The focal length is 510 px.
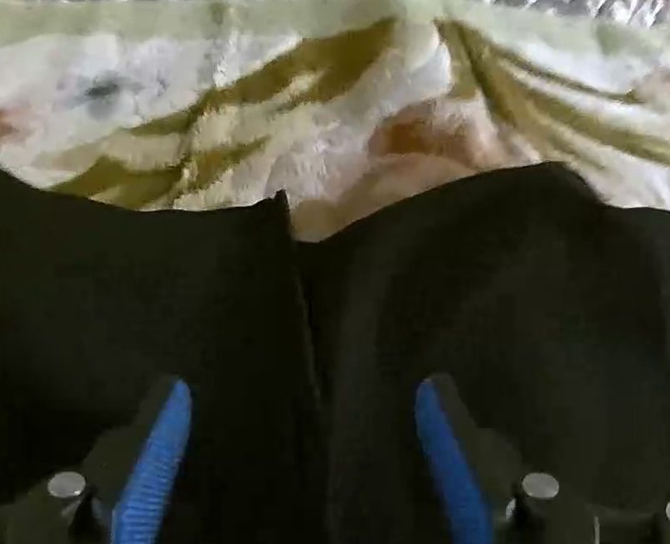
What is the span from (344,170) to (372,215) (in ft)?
0.136

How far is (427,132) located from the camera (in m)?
0.234

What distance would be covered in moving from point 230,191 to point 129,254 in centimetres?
6.2

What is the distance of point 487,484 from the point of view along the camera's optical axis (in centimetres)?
8.0

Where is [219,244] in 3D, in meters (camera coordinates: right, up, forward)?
(-0.041, 0.010, 0.177)

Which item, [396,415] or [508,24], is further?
[508,24]

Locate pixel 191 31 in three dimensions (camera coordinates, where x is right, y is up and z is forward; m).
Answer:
(-0.094, 0.160, 0.303)

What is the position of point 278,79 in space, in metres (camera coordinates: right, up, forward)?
(-0.031, 0.108, 0.269)

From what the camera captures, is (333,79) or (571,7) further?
(571,7)

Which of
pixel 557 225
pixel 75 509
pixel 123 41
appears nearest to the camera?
pixel 75 509

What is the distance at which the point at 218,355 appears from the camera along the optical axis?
0.151 metres

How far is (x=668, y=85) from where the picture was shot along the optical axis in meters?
0.318

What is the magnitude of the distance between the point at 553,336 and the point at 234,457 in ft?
0.354

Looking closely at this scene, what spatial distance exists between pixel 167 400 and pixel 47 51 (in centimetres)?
28.0

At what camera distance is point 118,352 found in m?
0.146

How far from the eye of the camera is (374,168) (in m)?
0.225

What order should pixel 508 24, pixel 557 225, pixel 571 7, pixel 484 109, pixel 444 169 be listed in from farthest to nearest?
pixel 571 7 > pixel 508 24 > pixel 484 109 > pixel 444 169 > pixel 557 225

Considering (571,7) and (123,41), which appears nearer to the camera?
(123,41)

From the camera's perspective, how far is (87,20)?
0.979 feet

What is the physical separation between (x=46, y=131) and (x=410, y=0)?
0.256m

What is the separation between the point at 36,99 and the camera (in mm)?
238

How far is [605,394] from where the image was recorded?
148 millimetres

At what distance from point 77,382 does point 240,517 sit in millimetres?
64
